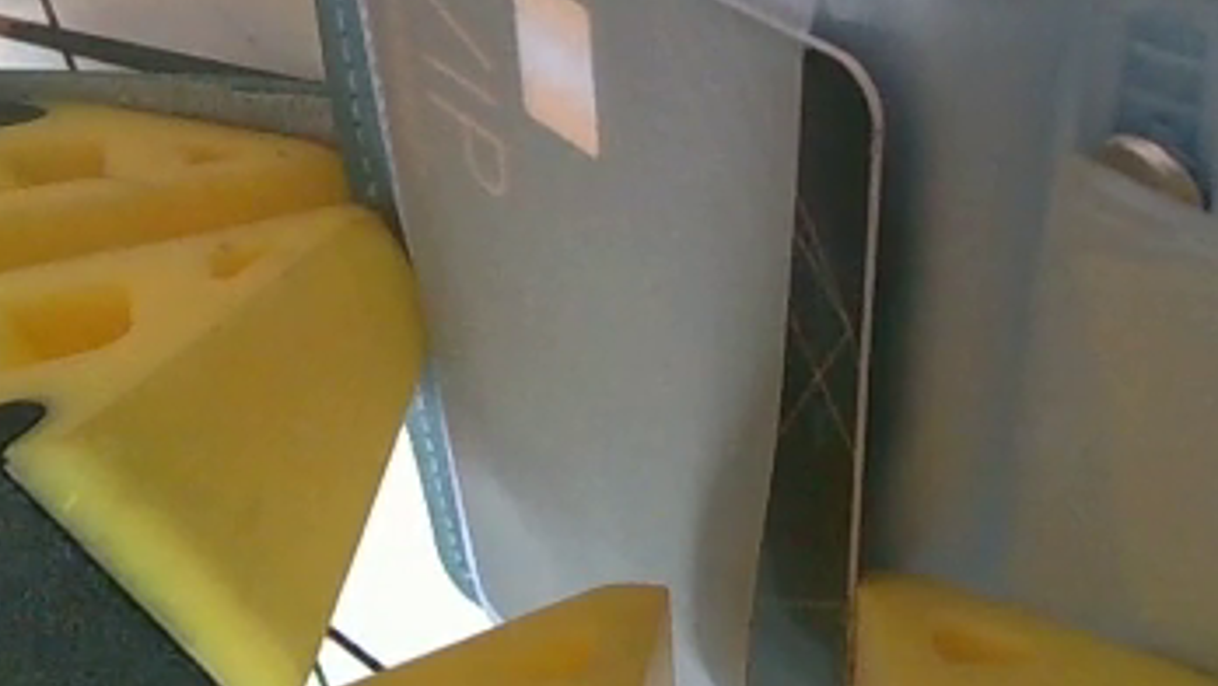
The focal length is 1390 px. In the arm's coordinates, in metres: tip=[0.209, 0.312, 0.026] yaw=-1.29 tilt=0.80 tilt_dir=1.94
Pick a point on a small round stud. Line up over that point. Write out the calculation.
Small round stud: at (1139, 169)
Going straight down, the gripper lands at: (787, 626)
Gap right in the picture ≈ 0.019 m
Gap up in the picture ≈ 0.043 m
Picture right, in the arm's axes = (cos(yaw), sin(yaw)) = (cos(-1.29), sin(-1.29)) = (0.277, -0.961)
Picture up, in the arm's axes = (-sin(yaw), cos(yaw)) = (0.961, 0.277)
Move = gap right × picture right + gap up × picture up = 0.019 × (0.277, -0.961) + 0.043 × (0.961, 0.277) = (0.047, -0.006) m
Goal = tip + move = (0.209, 0.312) + (0.047, -0.006) = (0.256, 0.306) m
Distance to move = √(0.047² + (-0.006)²) = 0.047 m
Lined up to begin with (within 0.02 m)? 0.047 ≥ 0.02, so no
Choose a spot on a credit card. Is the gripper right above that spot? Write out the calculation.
Credit card: at (607, 232)
Going straight down, the gripper lands at: (787, 626)
Gap right in the picture ≈ -0.018 m
Gap up in the picture ≈ 0.024 m
Picture right, in the arm's axes = (cos(yaw), sin(yaw)) = (cos(-1.29), sin(-1.29)) = (0.277, -0.961)
Picture up, in the arm's axes = (-sin(yaw), cos(yaw)) = (0.961, 0.277)
Move = gap right × picture right + gap up × picture up = -0.018 × (0.277, -0.961) + 0.024 × (0.961, 0.277) = (0.018, 0.024) m
Goal = tip + move = (0.209, 0.312) + (0.018, 0.024) = (0.227, 0.336) m
Distance to move = √(0.018² + 0.024²) = 0.030 m
Lined up (within 0.02 m)? 0.030 ≥ 0.02, so no
